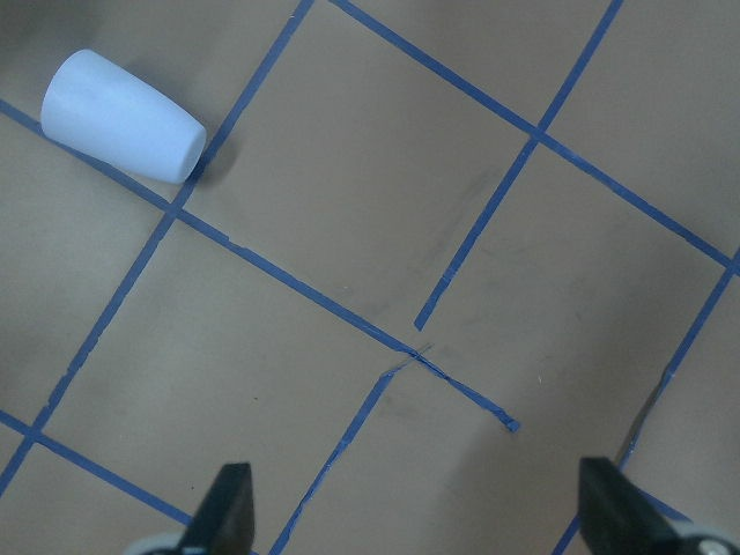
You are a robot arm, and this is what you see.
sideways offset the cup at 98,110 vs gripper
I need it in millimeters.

221 mm left

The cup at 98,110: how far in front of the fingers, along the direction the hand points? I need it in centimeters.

26.7 cm

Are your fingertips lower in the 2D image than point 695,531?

no

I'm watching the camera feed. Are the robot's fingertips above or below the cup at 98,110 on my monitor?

below

